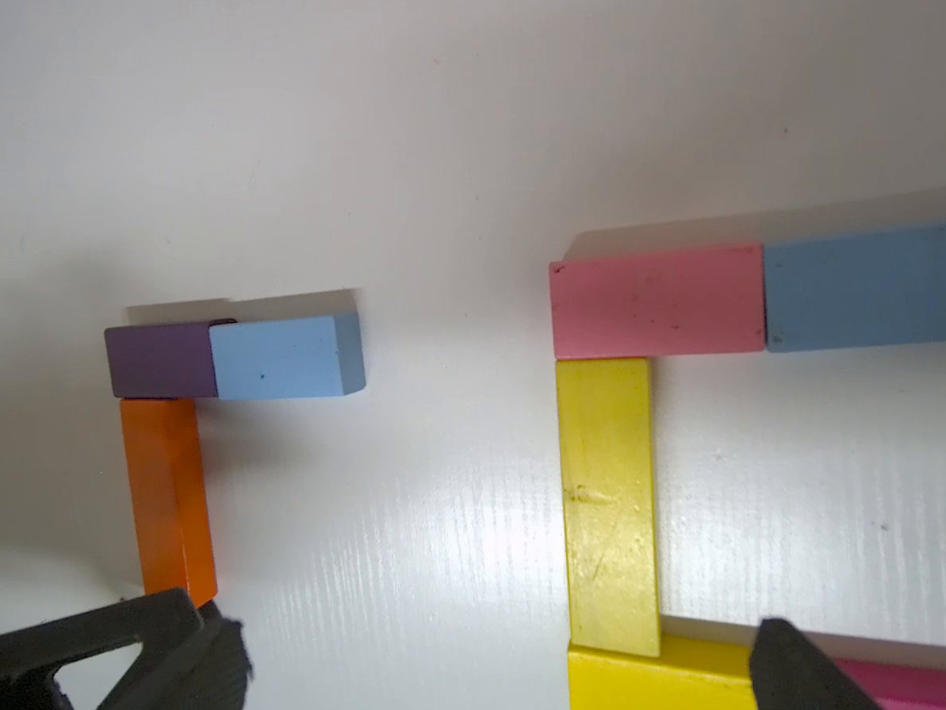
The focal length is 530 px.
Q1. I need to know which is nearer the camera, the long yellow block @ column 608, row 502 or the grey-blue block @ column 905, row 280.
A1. the grey-blue block

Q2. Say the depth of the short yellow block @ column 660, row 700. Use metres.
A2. approximately 0.170 metres

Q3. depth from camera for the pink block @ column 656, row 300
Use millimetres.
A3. approximately 157 millimetres

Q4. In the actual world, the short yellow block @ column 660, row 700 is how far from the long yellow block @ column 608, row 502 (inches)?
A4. approximately 2.4 inches

